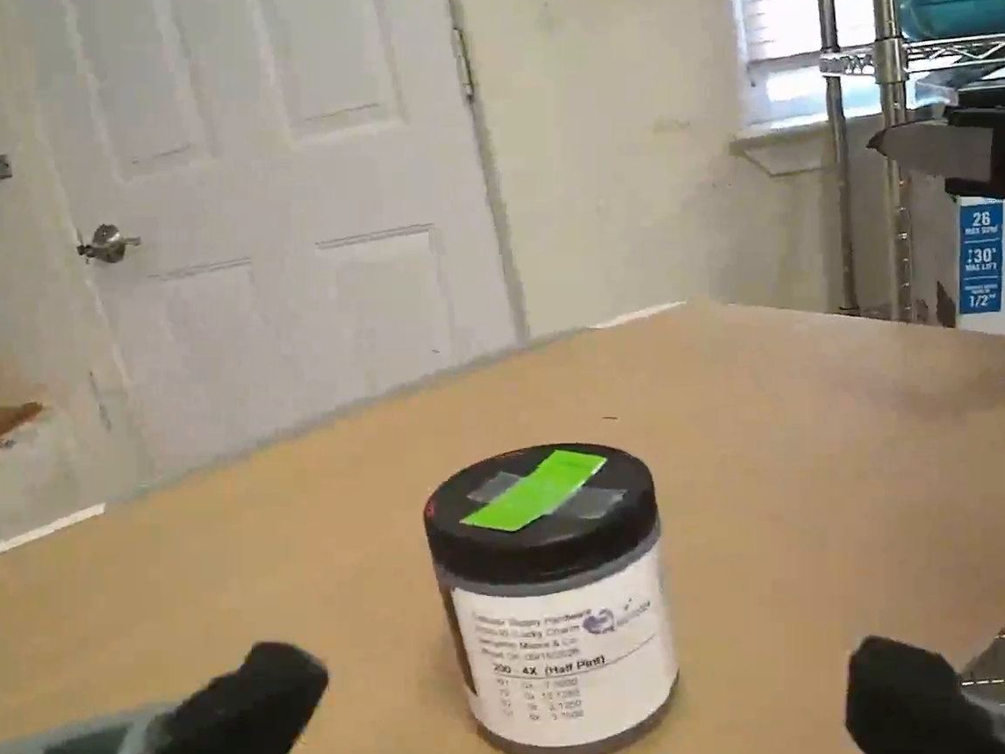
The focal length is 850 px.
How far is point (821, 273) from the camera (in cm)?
134.5
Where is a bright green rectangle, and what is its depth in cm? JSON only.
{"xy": [568, 470], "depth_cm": 27.5}
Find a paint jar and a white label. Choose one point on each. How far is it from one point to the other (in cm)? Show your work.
Paint jar: at (545, 536), depth ≈ 23.8 cm
White label: at (568, 669), depth ≈ 25.0 cm
Gap across the image ≈ 4.1 cm
Depth gap = 25.0 − 23.8 = 1.2 cm
Straight-line distance = √(gap across the image² + depth gap²) = √(4.1² + 1.2²) = 4.3 cm
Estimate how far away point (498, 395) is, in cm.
61.3
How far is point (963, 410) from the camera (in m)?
0.47
